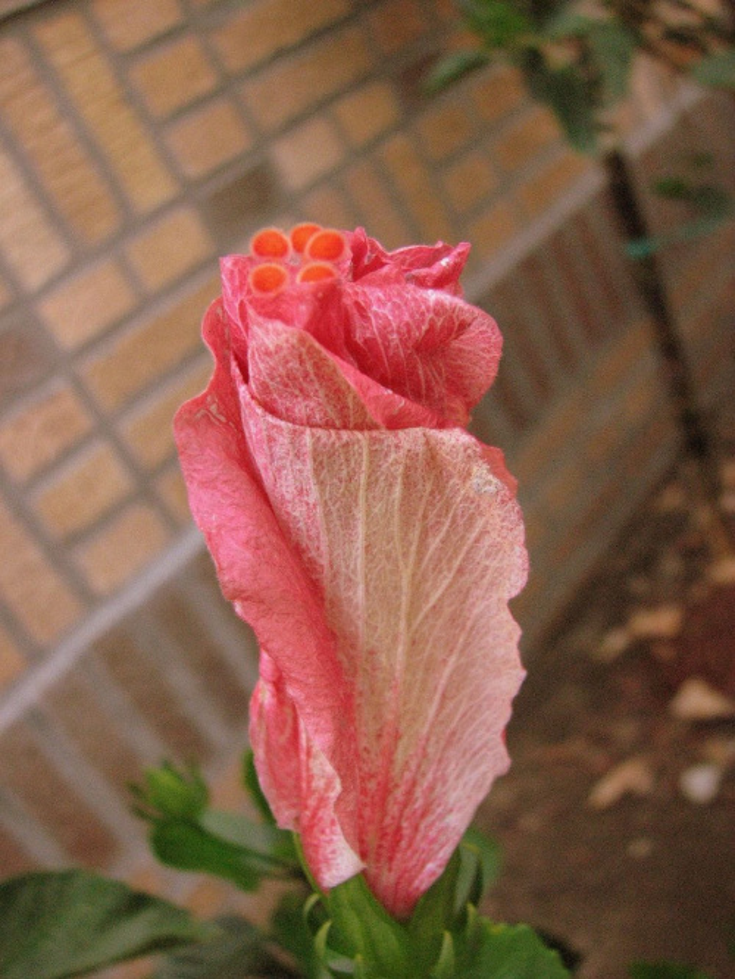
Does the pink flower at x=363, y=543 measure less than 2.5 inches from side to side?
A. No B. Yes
B. Yes
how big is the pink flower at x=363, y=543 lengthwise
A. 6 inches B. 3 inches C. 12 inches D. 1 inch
B. 3 inches
